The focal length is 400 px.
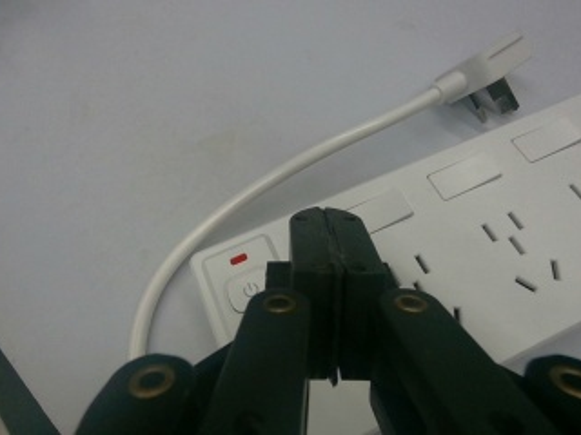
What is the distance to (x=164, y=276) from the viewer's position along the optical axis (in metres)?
0.177

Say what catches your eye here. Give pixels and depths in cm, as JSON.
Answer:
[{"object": "white plastic power strip", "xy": [540, 225], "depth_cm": 15.9}, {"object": "plug", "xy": [492, 77], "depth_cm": 18.6}]

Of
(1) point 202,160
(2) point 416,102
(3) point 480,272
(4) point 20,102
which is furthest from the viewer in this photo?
(4) point 20,102

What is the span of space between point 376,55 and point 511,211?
5.06 inches

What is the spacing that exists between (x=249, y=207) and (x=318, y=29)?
0.132m

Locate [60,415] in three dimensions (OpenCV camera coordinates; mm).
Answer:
(-93, 81, 159)

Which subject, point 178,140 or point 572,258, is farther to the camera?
point 178,140

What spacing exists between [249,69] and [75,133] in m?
0.107

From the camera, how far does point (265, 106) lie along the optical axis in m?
0.225

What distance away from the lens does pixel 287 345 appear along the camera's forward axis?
0.062 metres

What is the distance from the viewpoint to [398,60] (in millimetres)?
236

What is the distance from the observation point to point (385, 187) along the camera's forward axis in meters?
0.170

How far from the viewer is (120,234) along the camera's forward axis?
193mm

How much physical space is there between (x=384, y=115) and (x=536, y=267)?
0.296 ft

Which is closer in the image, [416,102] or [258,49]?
[416,102]

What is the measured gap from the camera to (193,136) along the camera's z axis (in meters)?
0.218

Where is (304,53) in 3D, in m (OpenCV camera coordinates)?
(0.008, -0.101, 0.242)

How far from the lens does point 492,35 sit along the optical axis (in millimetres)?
242
